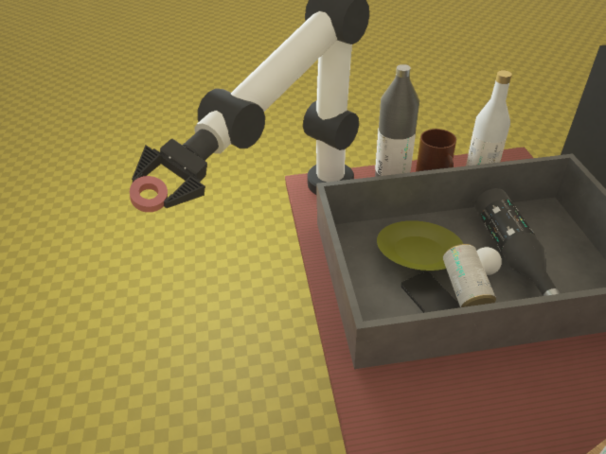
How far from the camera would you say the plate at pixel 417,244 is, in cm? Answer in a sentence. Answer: Seen from the camera, the plate at pixel 417,244 lies at a depth of 116.3 cm.
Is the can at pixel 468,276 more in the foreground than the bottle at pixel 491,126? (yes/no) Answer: Yes
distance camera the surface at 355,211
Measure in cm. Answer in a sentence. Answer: From where the picture was taken, the surface at 355,211 is about 121.8 cm away.
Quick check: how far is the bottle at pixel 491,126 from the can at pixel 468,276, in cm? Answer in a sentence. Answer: The Euclidean distance from the bottle at pixel 491,126 to the can at pixel 468,276 measures 39.3 cm.
